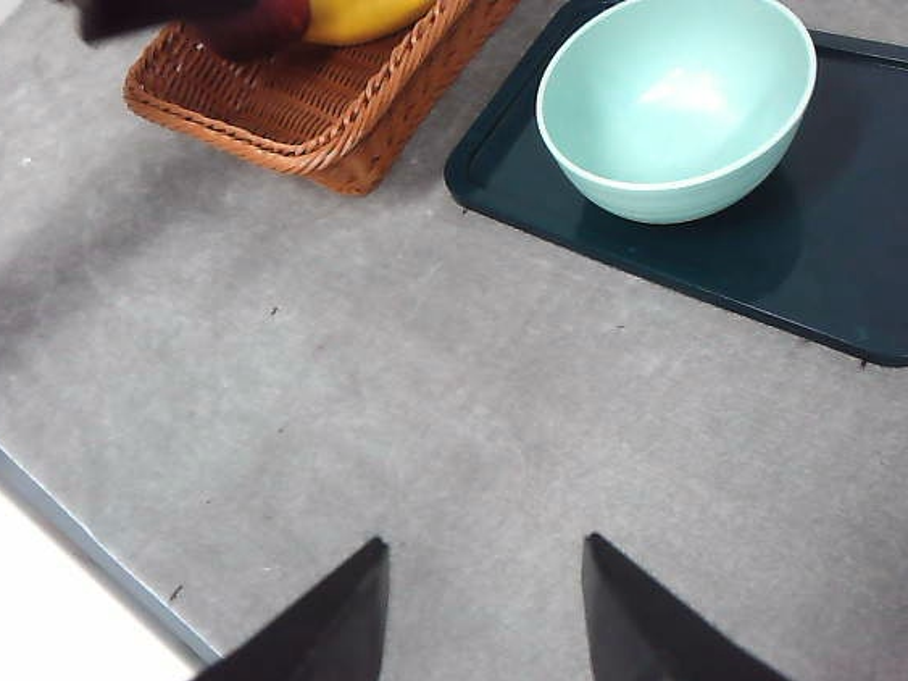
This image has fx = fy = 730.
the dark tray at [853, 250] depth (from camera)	324 mm
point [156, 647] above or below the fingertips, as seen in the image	below
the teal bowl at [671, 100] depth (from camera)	379 mm
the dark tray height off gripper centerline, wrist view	10 mm up
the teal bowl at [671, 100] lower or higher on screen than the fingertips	higher
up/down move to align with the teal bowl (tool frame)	73 mm up
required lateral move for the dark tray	right
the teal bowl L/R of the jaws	right
